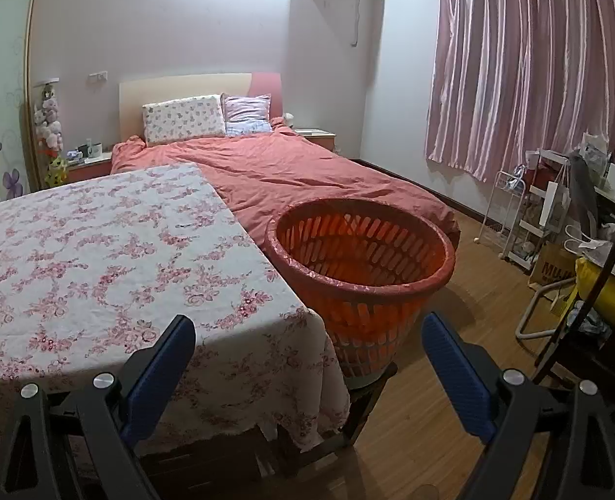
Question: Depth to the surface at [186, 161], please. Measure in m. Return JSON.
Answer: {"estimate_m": 1.6}

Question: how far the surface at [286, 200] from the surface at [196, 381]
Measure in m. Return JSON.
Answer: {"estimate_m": 0.9}

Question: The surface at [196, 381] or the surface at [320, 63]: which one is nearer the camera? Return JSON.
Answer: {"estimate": "surface at [196, 381]"}

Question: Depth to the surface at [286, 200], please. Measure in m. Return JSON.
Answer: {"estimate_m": 1.1}

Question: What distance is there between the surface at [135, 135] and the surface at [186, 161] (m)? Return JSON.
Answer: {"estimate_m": 0.8}

